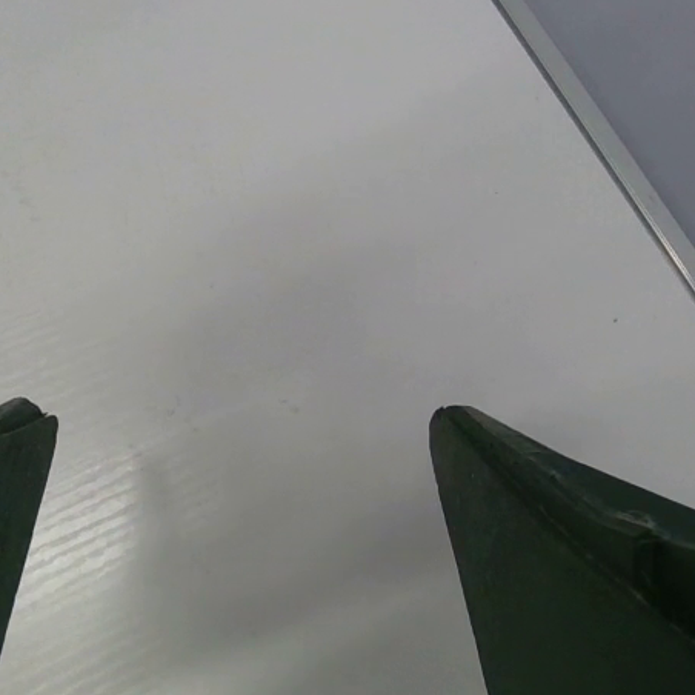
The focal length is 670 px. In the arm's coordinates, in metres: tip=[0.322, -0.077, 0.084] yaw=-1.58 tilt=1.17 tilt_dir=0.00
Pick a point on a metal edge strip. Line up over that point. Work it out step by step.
Metal edge strip: pixel (680, 265)
Where the gripper would land: (244, 460)
Offset right in the picture ≈ 0.165 m
Offset up in the picture ≈ 0.076 m
Picture right, in the arm's axes = (cos(yaw), sin(yaw)) = (cos(-1.58), sin(-1.58)) = (-0.009, -1.000)
Picture up, in the arm's axes = (-sin(yaw), cos(yaw)) = (1.000, -0.009)
Move = offset right × picture right + offset up × picture up = 0.165 × (-0.009, -1.000) + 0.076 × (1.000, -0.009) = (0.075, -0.166) m
New position = tip + move = (0.322, -0.077) + (0.075, -0.166) = (0.397, -0.243) m
Length of the move = √(0.075² + (-0.166)²) = 0.182 m
Lined up to begin with (within 0.02 m)? 0.182 ≥ 0.02, so no
